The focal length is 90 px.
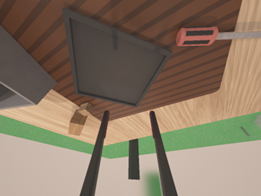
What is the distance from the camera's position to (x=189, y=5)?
0.123m

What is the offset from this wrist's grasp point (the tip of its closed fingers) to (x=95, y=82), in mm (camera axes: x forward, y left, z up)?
(83, 83, 57)

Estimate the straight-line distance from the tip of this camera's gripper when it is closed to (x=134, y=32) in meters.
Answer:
0.127

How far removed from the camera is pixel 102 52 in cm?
16.7

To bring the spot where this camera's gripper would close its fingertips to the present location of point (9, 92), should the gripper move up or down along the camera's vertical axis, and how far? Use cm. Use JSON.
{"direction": "up", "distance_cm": 3.4}

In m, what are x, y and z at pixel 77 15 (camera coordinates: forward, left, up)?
(0.124, 0.072, 0.114)

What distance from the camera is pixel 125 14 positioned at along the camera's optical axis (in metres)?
0.130

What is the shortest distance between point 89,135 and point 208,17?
22.97 inches

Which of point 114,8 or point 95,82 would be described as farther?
point 95,82

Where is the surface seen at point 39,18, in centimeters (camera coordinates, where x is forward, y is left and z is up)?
(13.5, 13.7, 11.8)

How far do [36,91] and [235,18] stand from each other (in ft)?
1.170

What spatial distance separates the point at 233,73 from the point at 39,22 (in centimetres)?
37.6

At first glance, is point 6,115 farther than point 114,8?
Yes

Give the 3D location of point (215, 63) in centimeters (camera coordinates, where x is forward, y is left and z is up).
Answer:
(18.1, -17.1, 7.0)

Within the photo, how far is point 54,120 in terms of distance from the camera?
36.7 cm

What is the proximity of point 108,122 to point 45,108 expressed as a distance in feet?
0.721

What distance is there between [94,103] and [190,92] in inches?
10.90

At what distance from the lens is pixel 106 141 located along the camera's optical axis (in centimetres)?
55.1

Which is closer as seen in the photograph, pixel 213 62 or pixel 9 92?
pixel 213 62

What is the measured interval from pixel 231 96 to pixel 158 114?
20.4 cm

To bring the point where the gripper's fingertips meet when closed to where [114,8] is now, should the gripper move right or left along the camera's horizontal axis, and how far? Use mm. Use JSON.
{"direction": "left", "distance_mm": 20}

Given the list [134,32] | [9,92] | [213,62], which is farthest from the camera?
[9,92]

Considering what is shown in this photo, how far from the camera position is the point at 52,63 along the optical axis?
0.610 ft

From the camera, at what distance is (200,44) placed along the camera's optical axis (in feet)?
0.455

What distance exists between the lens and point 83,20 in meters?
0.128

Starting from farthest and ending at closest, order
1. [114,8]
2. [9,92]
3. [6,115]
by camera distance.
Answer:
[6,115]
[9,92]
[114,8]

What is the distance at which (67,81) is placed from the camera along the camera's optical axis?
0.220 meters
